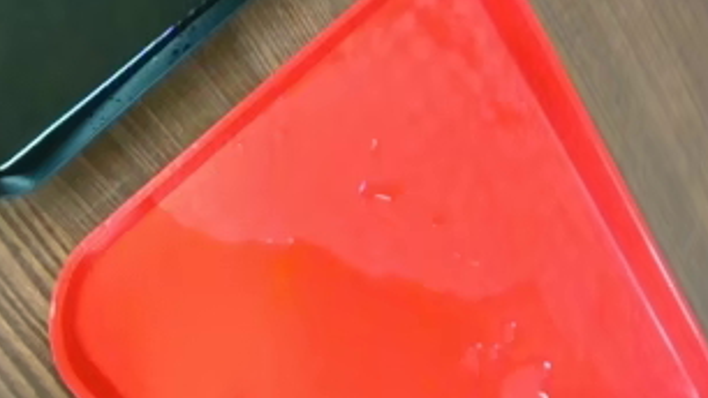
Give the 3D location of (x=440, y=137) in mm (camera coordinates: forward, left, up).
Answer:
(405, -44, 32)

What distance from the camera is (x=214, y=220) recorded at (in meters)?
0.340

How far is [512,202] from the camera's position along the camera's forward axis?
1.430 ft

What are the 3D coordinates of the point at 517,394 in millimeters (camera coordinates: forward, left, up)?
(451, -93, -113)

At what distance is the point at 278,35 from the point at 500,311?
202 mm

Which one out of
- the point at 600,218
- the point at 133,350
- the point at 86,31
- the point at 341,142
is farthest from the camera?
the point at 600,218

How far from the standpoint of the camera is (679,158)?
51.2 centimetres

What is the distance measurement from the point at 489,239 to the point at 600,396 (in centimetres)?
13.9

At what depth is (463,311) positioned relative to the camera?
1.390 ft

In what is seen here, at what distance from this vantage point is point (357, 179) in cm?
38.0

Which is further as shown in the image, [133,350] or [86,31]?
[133,350]

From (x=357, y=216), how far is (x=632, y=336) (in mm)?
222

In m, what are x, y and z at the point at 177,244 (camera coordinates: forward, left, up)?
(0.331, 0.080, -0.020)

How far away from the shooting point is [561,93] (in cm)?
43.4

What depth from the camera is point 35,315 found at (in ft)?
0.994

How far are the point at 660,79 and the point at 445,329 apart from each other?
218mm

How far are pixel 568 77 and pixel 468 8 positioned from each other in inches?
3.32

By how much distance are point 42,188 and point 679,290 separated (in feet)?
1.354

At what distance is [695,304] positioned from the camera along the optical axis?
534 millimetres

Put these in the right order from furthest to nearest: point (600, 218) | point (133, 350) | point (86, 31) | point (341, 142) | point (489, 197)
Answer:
point (600, 218)
point (489, 197)
point (341, 142)
point (133, 350)
point (86, 31)

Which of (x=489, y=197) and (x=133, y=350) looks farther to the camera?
(x=489, y=197)

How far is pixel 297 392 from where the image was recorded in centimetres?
37.2

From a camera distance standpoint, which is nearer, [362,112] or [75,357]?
[75,357]
